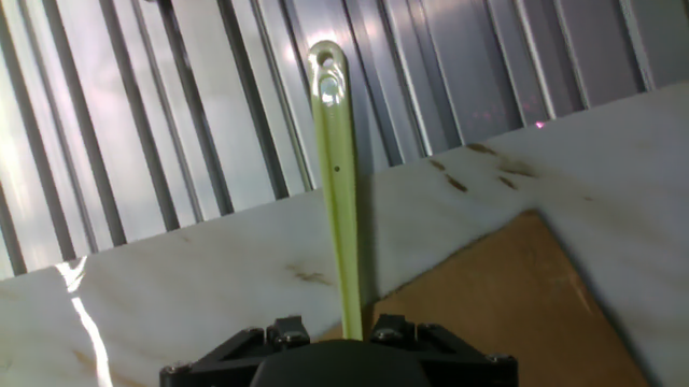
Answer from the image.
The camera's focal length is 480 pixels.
- point (557, 39) depth value: 307 millimetres.
- point (283, 149) distance to camera: 327 millimetres.
- point (58, 70) depth value: 341 millimetres.
- point (65, 161) observed depth: 342 millimetres.
- Distance (point (65, 161), point (283, 149)): 156 millimetres.
